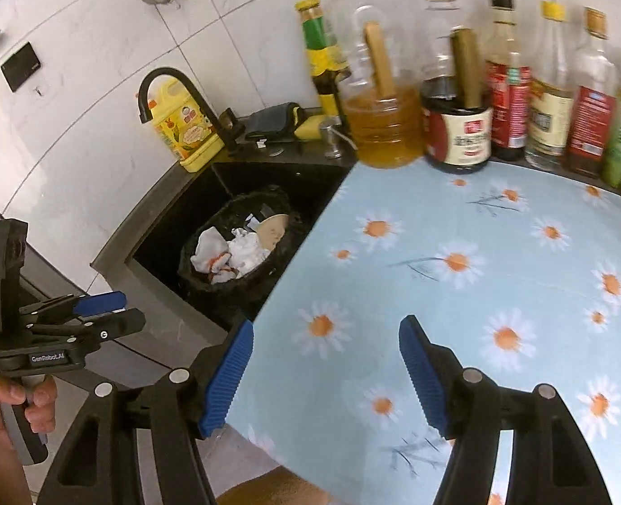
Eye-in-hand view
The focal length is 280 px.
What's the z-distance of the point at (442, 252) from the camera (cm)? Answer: 27.6 centimetres
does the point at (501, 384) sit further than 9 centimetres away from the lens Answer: yes
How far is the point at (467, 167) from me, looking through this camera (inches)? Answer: 12.5 inches
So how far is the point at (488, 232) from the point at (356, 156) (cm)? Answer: 24.8 centimetres
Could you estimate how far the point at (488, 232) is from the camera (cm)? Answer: 26.7 centimetres
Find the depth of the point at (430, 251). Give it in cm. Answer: 28.3 centimetres
